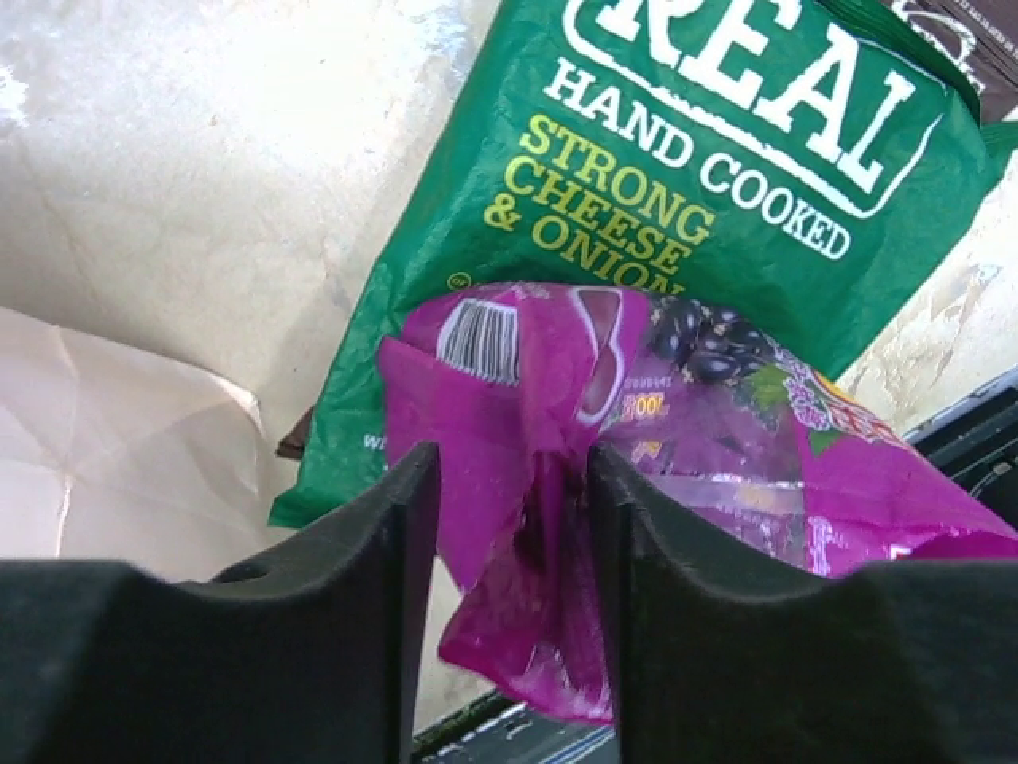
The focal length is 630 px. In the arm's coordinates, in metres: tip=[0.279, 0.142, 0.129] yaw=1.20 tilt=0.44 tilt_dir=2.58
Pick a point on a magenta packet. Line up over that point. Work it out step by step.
Magenta packet: pixel (514, 374)
Going straight down, the gripper lands at: (514, 456)
Offset right in the image ≈ 0.001 m
Offset up in the image ≈ 0.015 m
Image right, in the arm's axes = (cos(yaw), sin(yaw)) = (cos(1.20), sin(1.20)) = (0.362, 0.932)
Image up, in the arm's axes = (-sin(yaw), cos(yaw)) = (-0.932, 0.362)
Move = offset right × image right + offset up × image up = 0.001 × (0.362, 0.932) + 0.015 × (-0.932, 0.362) = (-0.014, 0.006) m
New position = tip + move = (0.279, 0.142) + (-0.014, 0.006) = (0.265, 0.148) m
Length of the move = √((-0.014)² + 0.006²) = 0.015 m
Lined up before the move (within 0.02 m)? 0.015 < 0.02, so yes
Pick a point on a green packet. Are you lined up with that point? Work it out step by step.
Green packet: pixel (783, 159)
Going straight down, the gripper lands at: (514, 456)
Offset right in the image ≈ 0.092 m
Offset up in the image ≈ 0.058 m
Image right, in the arm's axes = (cos(yaw), sin(yaw)) = (cos(1.20), sin(1.20)) = (0.362, 0.932)
Image up, in the arm's axes = (-sin(yaw), cos(yaw)) = (-0.932, 0.362)
Move = offset right × image right + offset up × image up = 0.092 × (0.362, 0.932) + 0.058 × (-0.932, 0.362) = (-0.021, 0.107) m
New position = tip + move = (0.279, 0.142) + (-0.021, 0.107) = (0.258, 0.249) m
Length of the move = √((-0.021)² + 0.107²) = 0.109 m
Lined up (within 0.02 m)? 0.109 ≥ 0.02, so no
